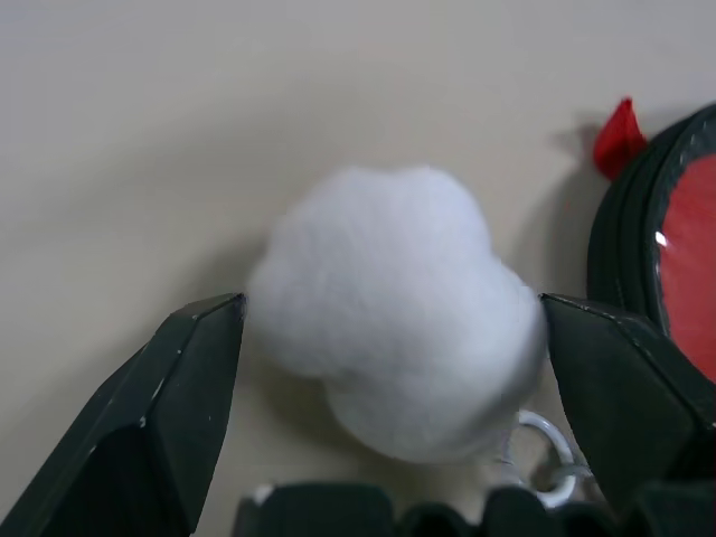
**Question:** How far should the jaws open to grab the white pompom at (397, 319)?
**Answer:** 6.0 cm.

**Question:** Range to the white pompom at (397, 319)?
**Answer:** 7.9 cm.

